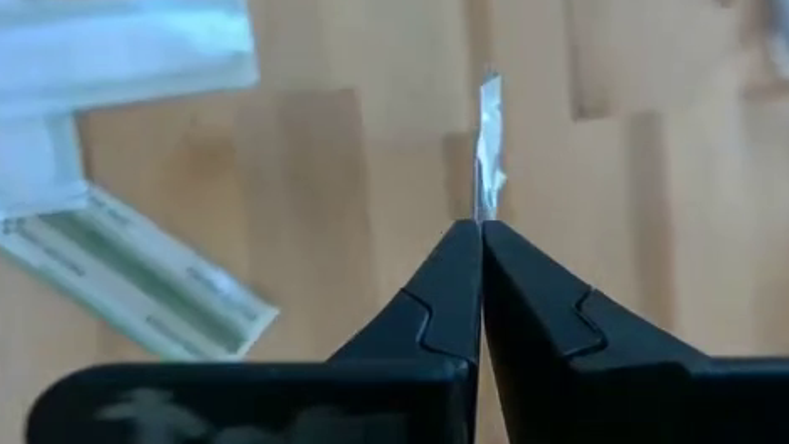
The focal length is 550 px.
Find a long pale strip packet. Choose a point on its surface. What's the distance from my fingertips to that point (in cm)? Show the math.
Where the fingertips would meet: pixel (492, 249), depth ≈ 10.9 cm
Long pale strip packet: pixel (179, 305), depth ≈ 18.1 cm
Forward = object depth - fingertip depth = 18.1 - 10.9 = 7.2 cm
Right of the fingertips ≈ -9.7 cm
Down from the fingertips ≈ 3.1 cm
Straight-line distance = √(forward² + right² + down²) = √(7.2² + (-9.7)² + 3.1²) = 12.5 cm
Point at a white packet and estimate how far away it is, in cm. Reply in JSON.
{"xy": [14, 158], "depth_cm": 16.6}
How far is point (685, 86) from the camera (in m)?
0.240
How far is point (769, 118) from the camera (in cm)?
25.6
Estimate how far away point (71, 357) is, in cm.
17.3
